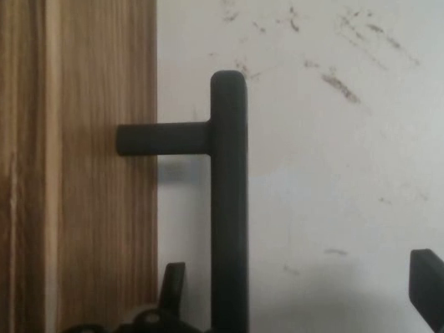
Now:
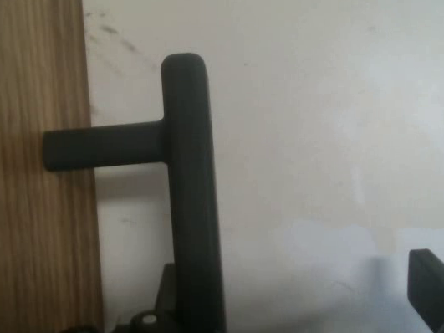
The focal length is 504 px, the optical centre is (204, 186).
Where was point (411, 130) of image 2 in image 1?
out of view
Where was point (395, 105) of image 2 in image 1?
out of view
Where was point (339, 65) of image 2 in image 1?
out of view
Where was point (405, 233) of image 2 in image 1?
out of view
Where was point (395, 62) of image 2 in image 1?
out of view
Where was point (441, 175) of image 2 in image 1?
out of view
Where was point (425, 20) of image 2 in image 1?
out of view
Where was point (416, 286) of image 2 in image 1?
on the gripper
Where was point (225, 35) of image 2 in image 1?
out of view
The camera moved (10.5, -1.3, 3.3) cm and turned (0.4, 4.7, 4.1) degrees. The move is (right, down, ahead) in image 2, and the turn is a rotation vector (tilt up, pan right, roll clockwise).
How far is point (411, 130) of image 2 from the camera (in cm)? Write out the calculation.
Same point in image 1: out of view, so can't triangulate
Depth by eye ≈ 21.9 cm
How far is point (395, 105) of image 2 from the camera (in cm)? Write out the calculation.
Same point in image 1: out of view, so can't triangulate
Depth by eye ≈ 22.0 cm
